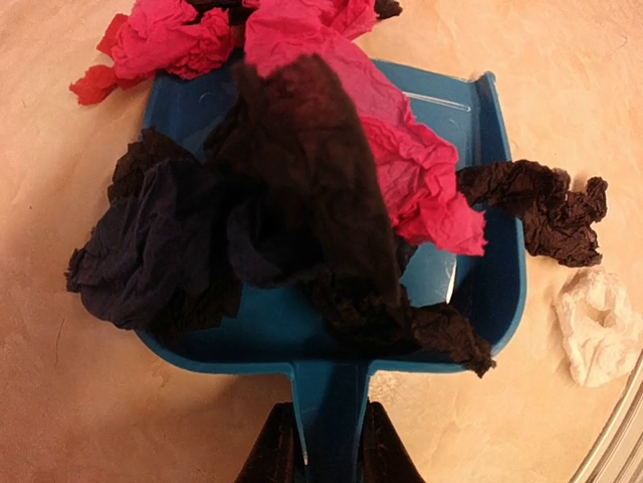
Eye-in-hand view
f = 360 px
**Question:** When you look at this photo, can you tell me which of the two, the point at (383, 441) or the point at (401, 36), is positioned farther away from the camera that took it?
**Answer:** the point at (401, 36)

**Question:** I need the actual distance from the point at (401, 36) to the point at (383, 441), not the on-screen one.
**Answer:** 0.143 metres

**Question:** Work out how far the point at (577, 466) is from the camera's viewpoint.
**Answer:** 0.116 metres

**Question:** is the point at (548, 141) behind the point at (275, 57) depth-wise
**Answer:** yes

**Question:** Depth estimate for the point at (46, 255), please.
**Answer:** 0.100 metres

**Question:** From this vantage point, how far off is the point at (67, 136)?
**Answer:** 0.106 metres

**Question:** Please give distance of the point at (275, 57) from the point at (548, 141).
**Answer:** 0.124 metres

